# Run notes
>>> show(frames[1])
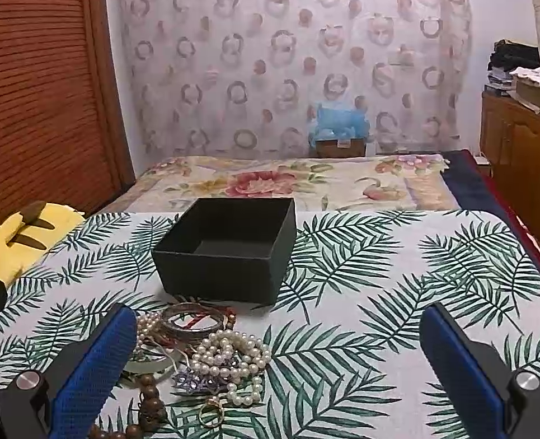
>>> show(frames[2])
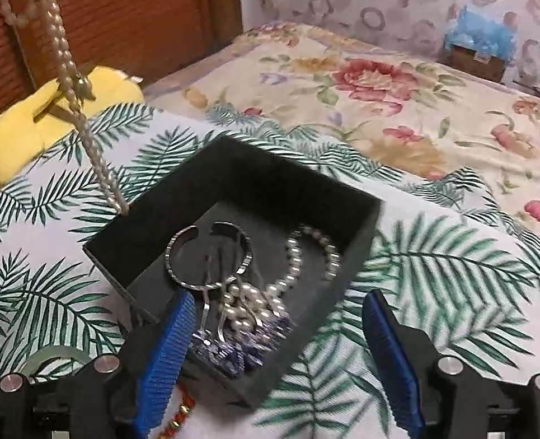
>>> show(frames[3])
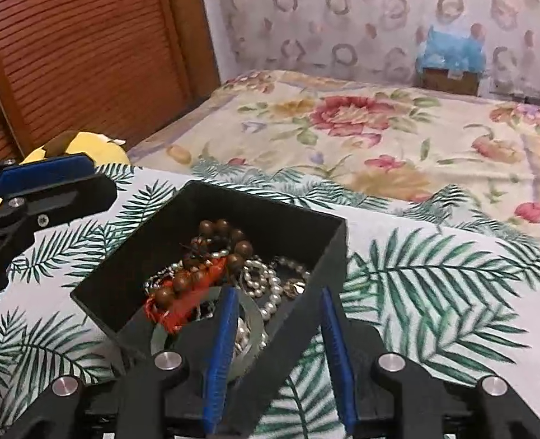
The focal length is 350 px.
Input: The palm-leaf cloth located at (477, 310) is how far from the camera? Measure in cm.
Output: About 19.2 cm.
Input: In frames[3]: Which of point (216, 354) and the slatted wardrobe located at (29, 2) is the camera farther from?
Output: The slatted wardrobe located at (29, 2).
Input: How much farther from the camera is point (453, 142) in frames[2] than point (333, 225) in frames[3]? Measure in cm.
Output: 56.5 cm.
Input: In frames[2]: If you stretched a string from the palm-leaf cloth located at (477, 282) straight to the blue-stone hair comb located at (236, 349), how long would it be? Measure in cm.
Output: About 16.6 cm.
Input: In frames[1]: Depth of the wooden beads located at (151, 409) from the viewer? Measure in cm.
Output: About 22.4 cm.
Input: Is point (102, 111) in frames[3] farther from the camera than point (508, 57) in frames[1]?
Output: No.
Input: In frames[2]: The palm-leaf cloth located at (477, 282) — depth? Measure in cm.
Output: About 20.6 cm.
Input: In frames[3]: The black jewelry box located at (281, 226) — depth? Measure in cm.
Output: About 23.0 cm.
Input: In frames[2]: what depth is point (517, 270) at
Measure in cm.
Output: About 20.4 cm.
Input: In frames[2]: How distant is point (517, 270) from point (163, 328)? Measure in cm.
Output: About 24.0 cm.
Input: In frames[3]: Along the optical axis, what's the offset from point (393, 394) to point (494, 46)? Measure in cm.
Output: About 131.1 cm.
